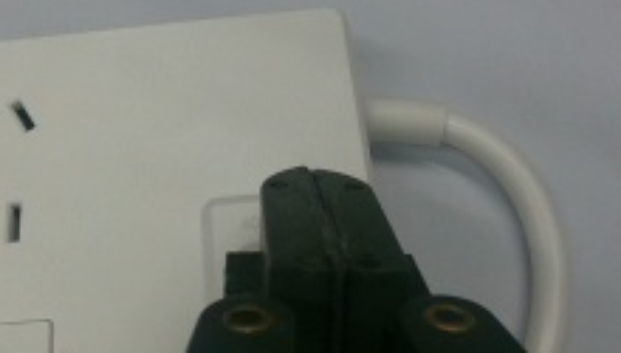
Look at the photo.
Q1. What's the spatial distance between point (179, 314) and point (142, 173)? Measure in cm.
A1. 2.9

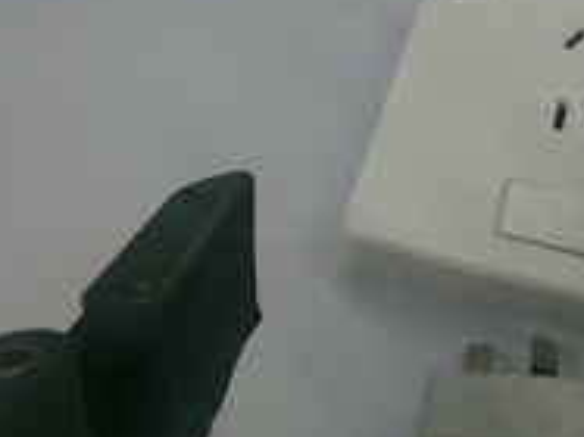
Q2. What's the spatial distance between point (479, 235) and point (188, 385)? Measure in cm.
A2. 8.9

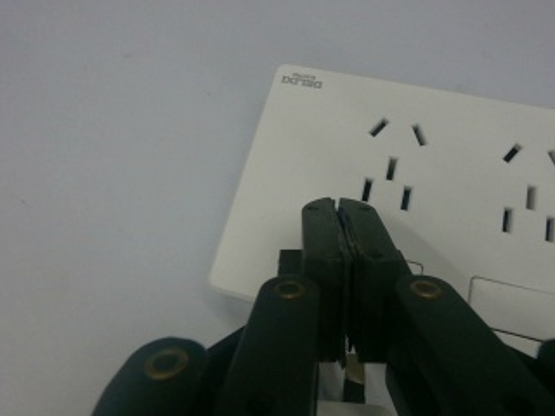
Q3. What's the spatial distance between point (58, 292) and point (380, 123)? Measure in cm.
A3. 13.8

